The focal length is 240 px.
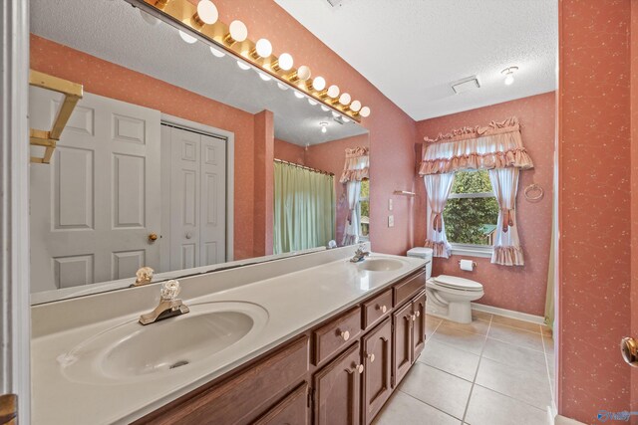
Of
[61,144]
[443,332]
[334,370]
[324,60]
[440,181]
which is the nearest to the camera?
[61,144]

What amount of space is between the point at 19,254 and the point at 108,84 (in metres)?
0.83

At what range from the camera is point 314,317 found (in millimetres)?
874

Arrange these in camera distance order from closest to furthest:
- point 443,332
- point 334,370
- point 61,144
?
point 61,144 → point 334,370 → point 443,332

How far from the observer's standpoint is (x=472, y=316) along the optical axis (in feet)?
9.00

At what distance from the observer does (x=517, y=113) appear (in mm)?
2664

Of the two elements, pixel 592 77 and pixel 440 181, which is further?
pixel 440 181

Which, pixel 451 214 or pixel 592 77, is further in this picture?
pixel 451 214

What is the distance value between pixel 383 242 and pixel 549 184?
1808mm

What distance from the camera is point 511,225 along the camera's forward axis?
2654 mm

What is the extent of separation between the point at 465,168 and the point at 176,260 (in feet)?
10.1

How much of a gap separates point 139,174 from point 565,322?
2.02 m

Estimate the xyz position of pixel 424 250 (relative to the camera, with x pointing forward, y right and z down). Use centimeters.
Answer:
(301, 130, 47)

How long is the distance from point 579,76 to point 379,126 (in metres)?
1.48

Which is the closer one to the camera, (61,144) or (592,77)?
(61,144)

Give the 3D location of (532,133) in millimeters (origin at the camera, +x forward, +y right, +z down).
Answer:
(2582, 2266, -835)

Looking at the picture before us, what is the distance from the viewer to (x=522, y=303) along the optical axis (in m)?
2.67

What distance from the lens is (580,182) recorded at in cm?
114

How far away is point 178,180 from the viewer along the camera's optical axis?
1.02 metres

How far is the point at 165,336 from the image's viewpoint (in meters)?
0.82

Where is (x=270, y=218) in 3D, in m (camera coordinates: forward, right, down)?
(1.41, -0.28, 0.03)

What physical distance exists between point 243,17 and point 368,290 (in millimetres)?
1575

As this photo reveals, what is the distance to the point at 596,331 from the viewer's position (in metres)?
1.11
